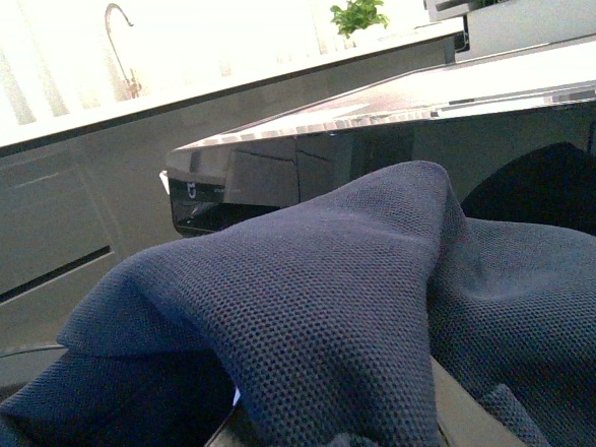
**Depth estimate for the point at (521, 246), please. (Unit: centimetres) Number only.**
12.4

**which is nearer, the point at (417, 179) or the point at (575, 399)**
point at (575, 399)

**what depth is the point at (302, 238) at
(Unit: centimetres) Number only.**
7.6

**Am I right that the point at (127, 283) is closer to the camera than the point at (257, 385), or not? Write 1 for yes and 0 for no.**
0

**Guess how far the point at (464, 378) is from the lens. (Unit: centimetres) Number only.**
8.8

